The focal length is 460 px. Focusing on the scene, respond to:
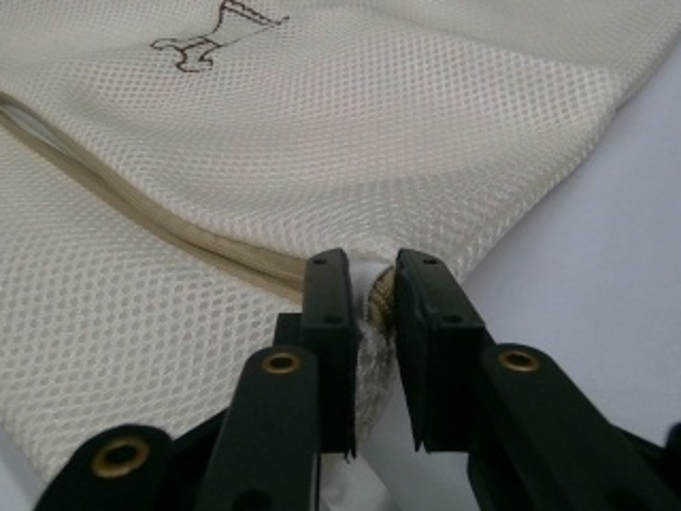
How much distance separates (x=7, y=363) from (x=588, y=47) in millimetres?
306

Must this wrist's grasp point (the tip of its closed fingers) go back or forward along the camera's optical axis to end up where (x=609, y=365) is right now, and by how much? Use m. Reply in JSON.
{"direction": "forward", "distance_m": 0.039}

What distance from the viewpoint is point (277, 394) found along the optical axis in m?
0.06

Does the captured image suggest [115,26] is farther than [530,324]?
Yes

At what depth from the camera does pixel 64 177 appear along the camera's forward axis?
19.5cm

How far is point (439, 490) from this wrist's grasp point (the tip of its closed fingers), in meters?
0.07

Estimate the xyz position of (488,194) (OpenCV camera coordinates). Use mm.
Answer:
(56, -23, 176)

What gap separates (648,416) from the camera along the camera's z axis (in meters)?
0.14

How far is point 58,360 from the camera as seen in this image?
129 millimetres

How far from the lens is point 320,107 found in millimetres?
225

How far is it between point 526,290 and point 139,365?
132mm

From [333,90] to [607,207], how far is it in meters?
0.14

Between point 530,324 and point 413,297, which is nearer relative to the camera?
point 413,297

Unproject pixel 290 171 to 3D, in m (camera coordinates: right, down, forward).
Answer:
(-0.022, -0.036, 0.199)

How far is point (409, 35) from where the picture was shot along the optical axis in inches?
9.54

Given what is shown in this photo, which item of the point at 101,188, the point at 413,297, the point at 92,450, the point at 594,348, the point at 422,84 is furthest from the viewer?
the point at 422,84

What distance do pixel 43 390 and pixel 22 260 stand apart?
0.06 metres

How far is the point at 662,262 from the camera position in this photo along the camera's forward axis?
17.6cm

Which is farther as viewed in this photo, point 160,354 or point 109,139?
point 109,139

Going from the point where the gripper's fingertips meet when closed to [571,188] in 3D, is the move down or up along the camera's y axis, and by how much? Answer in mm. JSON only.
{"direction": "up", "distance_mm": 35}

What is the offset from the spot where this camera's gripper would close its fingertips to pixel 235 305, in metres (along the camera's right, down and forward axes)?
(-0.037, 0.008, 0.022)

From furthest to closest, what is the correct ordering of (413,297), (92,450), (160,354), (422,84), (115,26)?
1. (115,26)
2. (422,84)
3. (160,354)
4. (413,297)
5. (92,450)

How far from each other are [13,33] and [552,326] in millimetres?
336

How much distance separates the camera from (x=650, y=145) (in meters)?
0.22

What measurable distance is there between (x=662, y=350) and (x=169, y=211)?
0.18 meters

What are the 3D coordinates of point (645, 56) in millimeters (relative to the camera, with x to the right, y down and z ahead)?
(165, -108, 251)

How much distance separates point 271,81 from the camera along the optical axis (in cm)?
23.8
